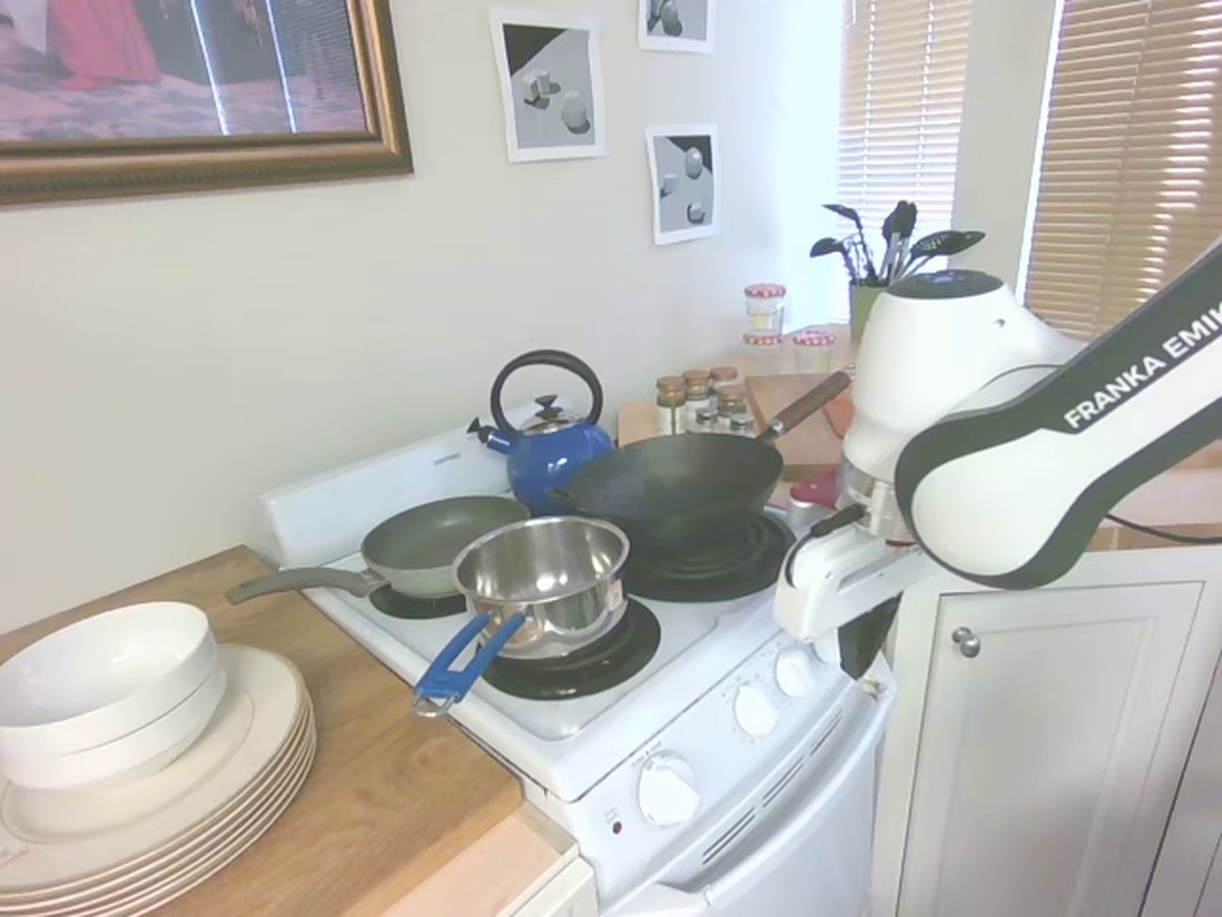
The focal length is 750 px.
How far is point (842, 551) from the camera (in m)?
0.525
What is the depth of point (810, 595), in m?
0.527
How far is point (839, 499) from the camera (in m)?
0.556
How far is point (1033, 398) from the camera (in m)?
0.355
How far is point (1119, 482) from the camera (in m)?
0.339
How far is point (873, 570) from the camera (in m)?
0.557
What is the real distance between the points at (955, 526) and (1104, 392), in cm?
9.3
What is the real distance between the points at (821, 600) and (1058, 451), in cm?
22.2
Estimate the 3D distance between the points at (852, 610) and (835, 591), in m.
0.038
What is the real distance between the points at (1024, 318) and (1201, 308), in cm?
14.5
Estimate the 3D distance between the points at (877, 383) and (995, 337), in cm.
7.3
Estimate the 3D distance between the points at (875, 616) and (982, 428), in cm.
27.4
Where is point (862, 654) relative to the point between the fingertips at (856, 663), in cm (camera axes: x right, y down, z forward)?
-0.5, -1.6, -2.9
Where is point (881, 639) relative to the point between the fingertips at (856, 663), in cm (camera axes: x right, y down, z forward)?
1.3, -2.7, -2.3
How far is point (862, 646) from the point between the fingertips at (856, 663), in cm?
4.3
